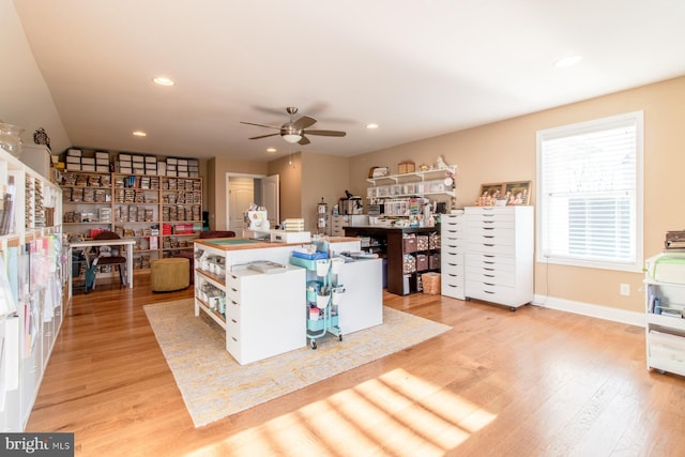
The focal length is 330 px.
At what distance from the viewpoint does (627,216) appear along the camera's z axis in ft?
11.4

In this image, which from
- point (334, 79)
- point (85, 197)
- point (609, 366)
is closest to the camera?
point (609, 366)

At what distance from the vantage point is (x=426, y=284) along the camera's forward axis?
4840 millimetres

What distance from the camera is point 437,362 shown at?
8.55 feet

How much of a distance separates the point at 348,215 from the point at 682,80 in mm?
4663

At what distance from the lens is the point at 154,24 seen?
7.17 ft

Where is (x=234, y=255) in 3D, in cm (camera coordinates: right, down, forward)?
(-95, 24, 287)

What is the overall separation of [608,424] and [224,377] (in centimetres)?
242

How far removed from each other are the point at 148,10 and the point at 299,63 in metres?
1.14

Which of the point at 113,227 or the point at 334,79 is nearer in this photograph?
the point at 334,79

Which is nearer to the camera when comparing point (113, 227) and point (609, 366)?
point (609, 366)

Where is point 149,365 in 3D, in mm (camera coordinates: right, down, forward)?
(-1533, 1087, 2580)

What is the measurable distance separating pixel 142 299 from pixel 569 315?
217 inches

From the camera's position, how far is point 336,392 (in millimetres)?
2178

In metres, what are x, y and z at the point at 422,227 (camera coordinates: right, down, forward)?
(1.20, -0.02, 4.91)

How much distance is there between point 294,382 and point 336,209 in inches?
183

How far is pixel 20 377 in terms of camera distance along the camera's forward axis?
66.7 inches

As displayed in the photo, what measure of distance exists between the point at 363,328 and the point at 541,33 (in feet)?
9.43

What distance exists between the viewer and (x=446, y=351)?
2.80 m

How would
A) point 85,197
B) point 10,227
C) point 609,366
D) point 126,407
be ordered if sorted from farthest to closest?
point 85,197 → point 609,366 → point 126,407 → point 10,227

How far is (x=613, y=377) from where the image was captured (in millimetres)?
2344

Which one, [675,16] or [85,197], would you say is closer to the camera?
[675,16]

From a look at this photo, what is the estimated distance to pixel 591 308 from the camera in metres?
3.74
